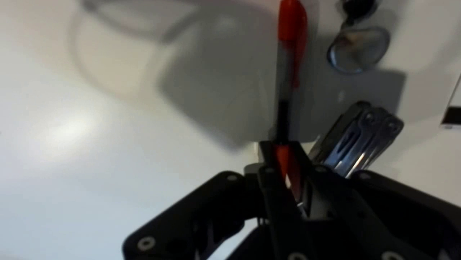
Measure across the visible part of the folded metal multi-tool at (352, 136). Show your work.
Real span ≈ 3.3 cm
Edges: (336, 121), (376, 158)
Span in pixels = sqrt((376 - 336)^2 + (158 - 121)^2) = 54 px
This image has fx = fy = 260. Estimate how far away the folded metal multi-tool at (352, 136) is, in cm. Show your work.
Depth = focal length * real span / span in pixels = 260 * 3.3 / 54 = 15.9 cm
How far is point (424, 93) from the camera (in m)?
0.165
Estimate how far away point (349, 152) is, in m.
0.162
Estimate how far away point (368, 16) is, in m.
0.142
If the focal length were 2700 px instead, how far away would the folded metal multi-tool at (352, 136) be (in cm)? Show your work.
Depth = focal length * real span / span in pixels = 2700 * 3.3 / 54 = 165.0 cm
